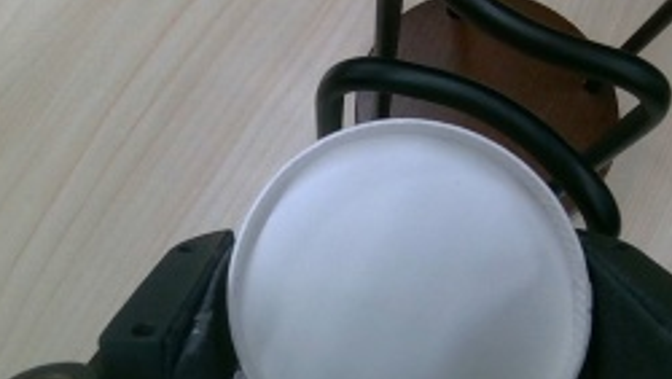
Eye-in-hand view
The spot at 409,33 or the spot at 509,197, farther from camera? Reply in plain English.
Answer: It would be the spot at 409,33.
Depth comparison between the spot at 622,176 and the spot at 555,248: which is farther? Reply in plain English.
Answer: The spot at 622,176 is deeper.
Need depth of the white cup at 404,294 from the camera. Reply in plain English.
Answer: Depth: 0.081 m.
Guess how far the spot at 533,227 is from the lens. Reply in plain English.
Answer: Its depth is about 0.083 m.
